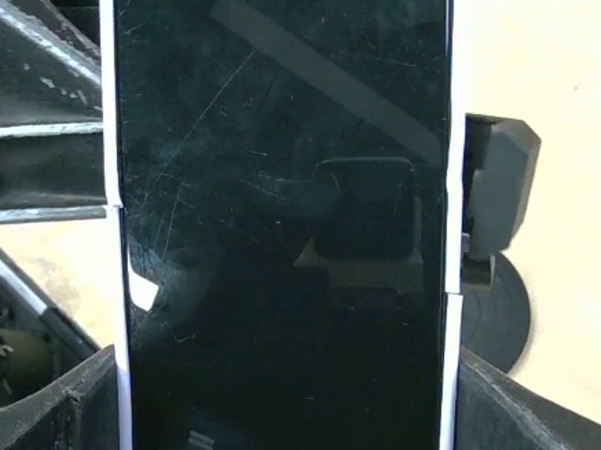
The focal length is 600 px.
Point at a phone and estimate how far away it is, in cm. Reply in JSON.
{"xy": [283, 121], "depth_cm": 11.7}
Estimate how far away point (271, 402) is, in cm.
12.9
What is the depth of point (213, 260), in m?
0.12
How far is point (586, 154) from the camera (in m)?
0.40
